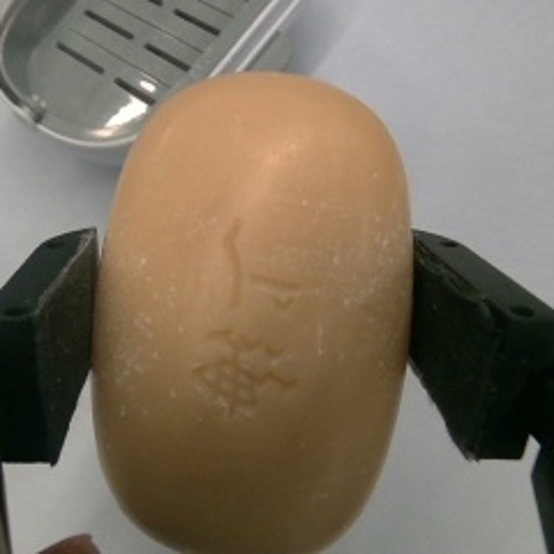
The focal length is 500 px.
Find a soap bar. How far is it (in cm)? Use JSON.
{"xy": [252, 289], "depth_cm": 8.0}
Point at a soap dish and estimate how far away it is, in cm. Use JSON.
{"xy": [86, 61], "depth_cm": 17.9}
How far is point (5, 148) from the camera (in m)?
0.21
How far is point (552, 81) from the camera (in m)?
0.21
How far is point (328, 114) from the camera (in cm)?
9.1
